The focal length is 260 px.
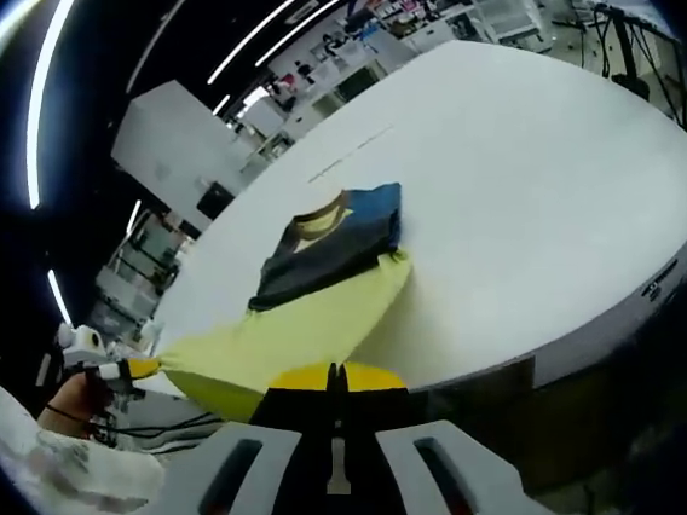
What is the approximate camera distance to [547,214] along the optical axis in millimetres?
196

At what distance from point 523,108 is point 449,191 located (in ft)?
0.714

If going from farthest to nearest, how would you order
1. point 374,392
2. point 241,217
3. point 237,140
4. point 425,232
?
point 237,140 → point 241,217 → point 425,232 → point 374,392

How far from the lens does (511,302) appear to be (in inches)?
7.31

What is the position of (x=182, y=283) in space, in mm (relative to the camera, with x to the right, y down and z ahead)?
(-909, 153, 1235)

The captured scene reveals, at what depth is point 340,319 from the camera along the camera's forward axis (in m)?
0.285

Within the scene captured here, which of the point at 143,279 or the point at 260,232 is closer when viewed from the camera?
the point at 260,232

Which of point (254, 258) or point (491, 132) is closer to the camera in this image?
point (491, 132)

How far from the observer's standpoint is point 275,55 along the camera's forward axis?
5.225m

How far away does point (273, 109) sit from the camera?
2271mm

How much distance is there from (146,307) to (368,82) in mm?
7173

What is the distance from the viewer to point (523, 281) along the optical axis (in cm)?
18.7

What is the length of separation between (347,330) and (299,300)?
4.85 inches

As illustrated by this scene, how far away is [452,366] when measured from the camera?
0.191m

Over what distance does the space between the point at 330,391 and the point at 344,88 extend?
3.469 metres

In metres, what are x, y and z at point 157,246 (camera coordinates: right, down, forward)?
(-5.015, -0.279, 5.605)

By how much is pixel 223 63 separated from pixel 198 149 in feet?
9.610

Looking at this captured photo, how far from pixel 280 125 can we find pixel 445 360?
273.8 centimetres

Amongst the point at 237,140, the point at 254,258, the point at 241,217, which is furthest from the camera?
the point at 237,140

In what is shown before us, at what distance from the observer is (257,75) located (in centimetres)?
558.7

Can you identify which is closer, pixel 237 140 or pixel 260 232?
pixel 260 232

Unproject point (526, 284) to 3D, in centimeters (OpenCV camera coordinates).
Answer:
(16.1, 2.5, 18.2)

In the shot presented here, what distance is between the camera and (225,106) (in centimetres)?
562.0
